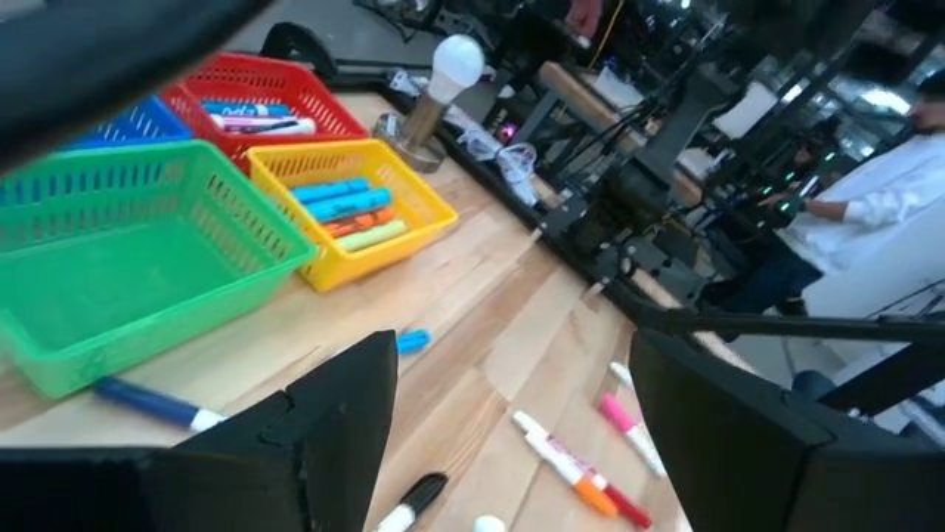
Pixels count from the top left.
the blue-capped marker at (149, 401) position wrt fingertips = Left by 17.1 centimetres, down by 8.4 centimetres, forward by 10.0 centimetres
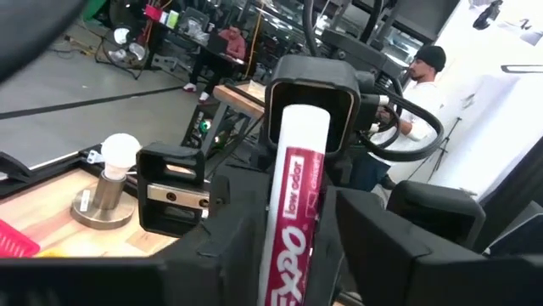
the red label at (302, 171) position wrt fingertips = Right by 0.1 centimetres, up by 1.5 centimetres, back by 0.2 centimetres
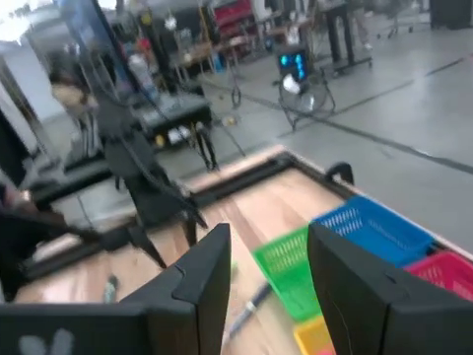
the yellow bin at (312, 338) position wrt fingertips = Right by 7.8 centimetres, down by 25.4 centimetres, forward by 19.2 centimetres
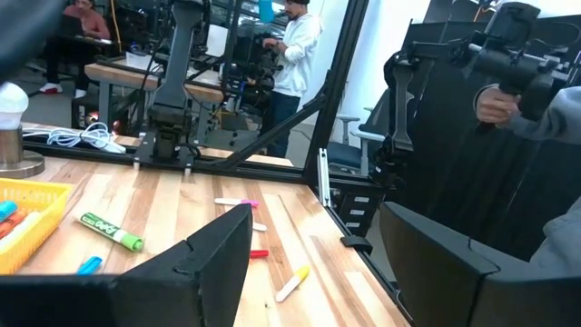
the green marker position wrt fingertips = Left by 29.7 centimetres, down by 16.3 centimetres, forward by 27.0 centimetres
